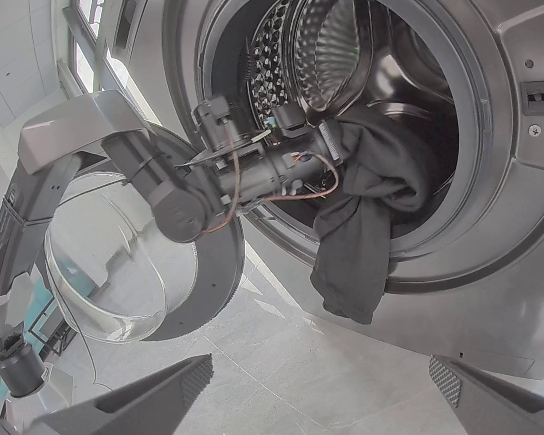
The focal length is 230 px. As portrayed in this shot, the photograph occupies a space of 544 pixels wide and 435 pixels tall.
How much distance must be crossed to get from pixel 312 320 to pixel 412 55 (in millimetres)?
622

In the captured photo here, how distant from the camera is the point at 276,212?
1.199ft

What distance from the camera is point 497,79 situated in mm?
87

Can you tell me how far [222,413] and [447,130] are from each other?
789mm

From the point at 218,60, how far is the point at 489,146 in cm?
27.1

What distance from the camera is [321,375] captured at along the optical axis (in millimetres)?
427

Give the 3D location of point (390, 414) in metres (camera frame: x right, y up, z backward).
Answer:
(0.196, -0.348, -0.290)

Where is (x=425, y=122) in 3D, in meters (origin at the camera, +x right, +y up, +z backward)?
(0.282, 0.189, -0.369)

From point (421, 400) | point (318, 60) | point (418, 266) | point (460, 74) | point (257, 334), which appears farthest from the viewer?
point (257, 334)

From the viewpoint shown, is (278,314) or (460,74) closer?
(460,74)

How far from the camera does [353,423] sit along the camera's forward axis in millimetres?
311

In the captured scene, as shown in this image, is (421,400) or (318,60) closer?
(421,400)

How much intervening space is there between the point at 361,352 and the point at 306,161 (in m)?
0.419

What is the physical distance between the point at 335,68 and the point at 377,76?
3.89 inches

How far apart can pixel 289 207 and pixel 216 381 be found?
526 mm

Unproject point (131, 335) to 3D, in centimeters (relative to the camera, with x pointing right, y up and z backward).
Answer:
(-27.1, -20.9, -38.0)

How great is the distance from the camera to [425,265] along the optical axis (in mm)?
227

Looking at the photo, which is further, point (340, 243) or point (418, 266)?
point (340, 243)

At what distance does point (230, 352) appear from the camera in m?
0.611

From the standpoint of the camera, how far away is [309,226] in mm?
341

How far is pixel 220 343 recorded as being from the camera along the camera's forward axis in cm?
66.2

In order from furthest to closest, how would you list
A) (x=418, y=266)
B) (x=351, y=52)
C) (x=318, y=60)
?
1. (x=318, y=60)
2. (x=351, y=52)
3. (x=418, y=266)

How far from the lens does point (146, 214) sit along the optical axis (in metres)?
0.356
